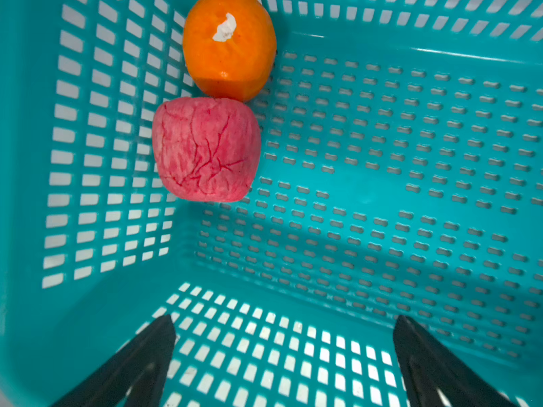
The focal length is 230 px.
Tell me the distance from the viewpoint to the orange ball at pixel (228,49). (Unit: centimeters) That's 14.4 cm.
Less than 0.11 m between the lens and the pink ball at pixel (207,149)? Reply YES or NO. NO
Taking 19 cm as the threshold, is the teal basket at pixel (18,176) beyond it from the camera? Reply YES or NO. NO
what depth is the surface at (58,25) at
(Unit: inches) Around 4.5 in.
